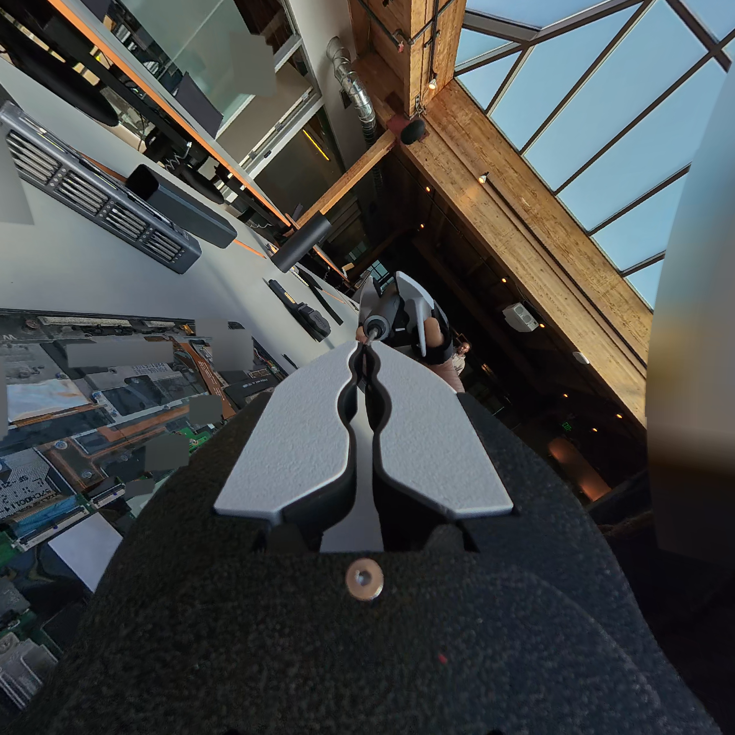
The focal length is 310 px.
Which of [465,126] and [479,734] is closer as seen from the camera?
[479,734]

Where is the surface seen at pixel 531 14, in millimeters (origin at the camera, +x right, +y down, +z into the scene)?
(2015, -4348, 3796)

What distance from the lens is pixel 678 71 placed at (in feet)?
10.67

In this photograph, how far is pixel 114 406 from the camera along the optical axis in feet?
0.59

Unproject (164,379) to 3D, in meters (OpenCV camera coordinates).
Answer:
(-0.147, 0.009, 0.224)

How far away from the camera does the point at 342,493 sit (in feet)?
0.23

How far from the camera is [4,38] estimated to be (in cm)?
140.8

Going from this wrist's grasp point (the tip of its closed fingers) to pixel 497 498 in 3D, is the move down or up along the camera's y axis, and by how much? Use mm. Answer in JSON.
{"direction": "down", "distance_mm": 38}

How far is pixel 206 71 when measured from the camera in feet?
12.24

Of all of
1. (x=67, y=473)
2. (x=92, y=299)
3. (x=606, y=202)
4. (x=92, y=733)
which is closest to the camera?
(x=92, y=733)

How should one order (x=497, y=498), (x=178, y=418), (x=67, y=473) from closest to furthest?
(x=497, y=498) < (x=67, y=473) < (x=178, y=418)

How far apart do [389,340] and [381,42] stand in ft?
21.10

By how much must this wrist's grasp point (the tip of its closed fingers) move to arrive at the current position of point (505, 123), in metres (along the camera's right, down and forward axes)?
(2.174, -3.833, 4.713)

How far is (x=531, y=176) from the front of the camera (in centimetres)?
479.6

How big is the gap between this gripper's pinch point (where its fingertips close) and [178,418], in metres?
0.15

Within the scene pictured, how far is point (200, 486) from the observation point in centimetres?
6.7

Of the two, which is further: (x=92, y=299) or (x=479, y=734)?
(x=92, y=299)

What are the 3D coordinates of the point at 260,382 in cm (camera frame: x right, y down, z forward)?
(-11.5, 1.6, 33.3)

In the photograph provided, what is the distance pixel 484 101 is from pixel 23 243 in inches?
255.41

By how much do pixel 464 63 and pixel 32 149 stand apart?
6438 mm

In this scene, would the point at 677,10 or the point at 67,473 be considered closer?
the point at 67,473

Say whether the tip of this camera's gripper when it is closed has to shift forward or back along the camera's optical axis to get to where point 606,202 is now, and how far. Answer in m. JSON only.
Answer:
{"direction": "forward", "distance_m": 4.362}

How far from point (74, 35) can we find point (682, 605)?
2289mm

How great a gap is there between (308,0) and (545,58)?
3091 mm

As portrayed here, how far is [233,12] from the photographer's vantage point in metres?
3.44

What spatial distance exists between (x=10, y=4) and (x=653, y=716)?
276.9 centimetres

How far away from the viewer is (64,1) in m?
1.16
